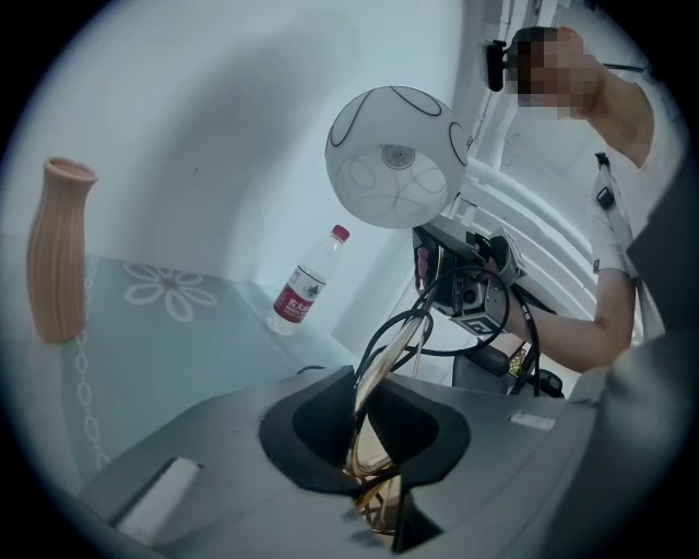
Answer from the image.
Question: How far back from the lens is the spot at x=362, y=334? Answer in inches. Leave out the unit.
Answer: 49.8

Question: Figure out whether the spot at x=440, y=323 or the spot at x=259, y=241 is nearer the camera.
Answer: spot at x=259, y=241

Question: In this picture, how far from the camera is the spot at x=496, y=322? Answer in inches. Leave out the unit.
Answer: 7.3

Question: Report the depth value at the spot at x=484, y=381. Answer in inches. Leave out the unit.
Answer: 30.8

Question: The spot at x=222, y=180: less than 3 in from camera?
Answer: No

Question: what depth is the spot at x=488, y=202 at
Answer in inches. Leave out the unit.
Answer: 40.5

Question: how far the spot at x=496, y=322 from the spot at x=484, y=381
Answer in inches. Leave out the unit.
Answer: 41.5

